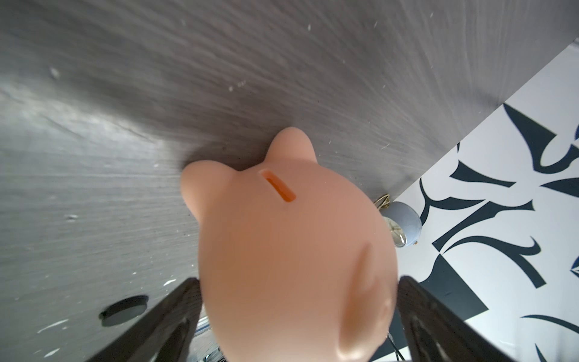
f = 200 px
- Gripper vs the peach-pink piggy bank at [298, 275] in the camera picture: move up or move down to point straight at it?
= up
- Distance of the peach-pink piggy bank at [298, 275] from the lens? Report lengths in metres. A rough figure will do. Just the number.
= 0.07
